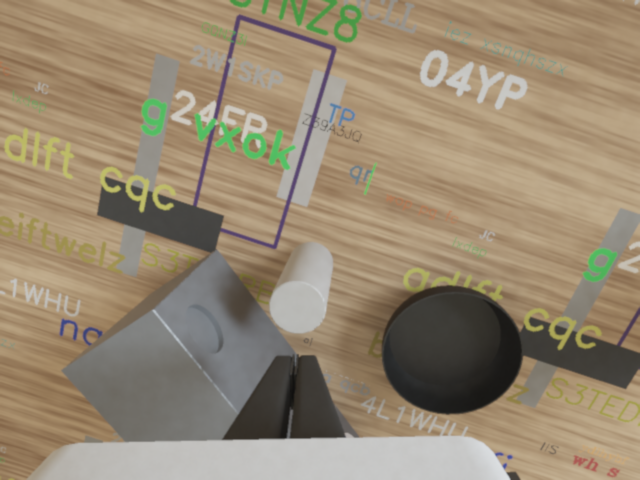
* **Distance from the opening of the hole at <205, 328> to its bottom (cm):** 0.3
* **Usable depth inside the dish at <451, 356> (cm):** 2.2
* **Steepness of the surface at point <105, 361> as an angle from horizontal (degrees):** 0
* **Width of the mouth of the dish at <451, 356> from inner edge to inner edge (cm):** 8.3
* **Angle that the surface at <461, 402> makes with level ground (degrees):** 83
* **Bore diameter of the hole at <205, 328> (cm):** 2.8
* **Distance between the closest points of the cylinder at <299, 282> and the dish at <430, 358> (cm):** 4.4
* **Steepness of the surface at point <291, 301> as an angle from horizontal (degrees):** 0
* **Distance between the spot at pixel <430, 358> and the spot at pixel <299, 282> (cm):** 12.7
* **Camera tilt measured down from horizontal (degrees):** 73
